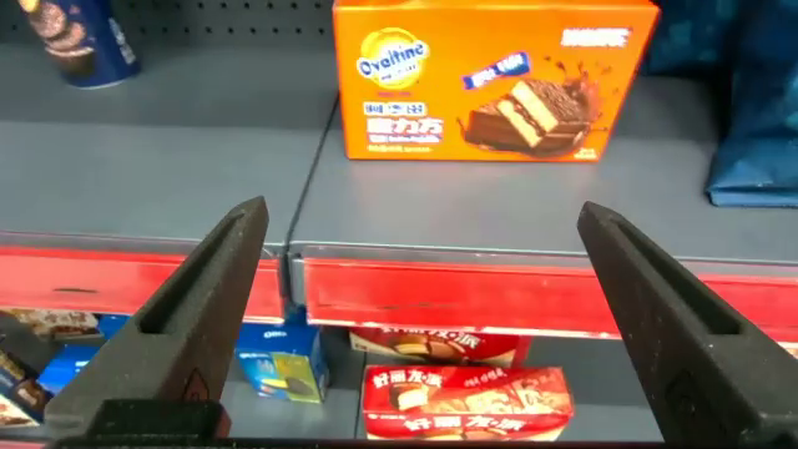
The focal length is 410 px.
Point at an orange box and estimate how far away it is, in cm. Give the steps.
Position in the image: (483, 80)
Endpoints: (339, 80), (630, 80)
Apparent size = 630 - 339 = 291 px
Actual size ~ 18.5 cm
Distance from the camera = focal length * actual size / apparent size = 410 * 18.5 / 291 = 26.1 cm
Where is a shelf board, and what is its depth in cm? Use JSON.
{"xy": [134, 156], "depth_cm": 30.7}
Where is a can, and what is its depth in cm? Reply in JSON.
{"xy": [76, 25], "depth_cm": 35.1}
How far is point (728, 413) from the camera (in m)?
0.067
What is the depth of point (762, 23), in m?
0.281
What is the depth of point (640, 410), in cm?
56.9
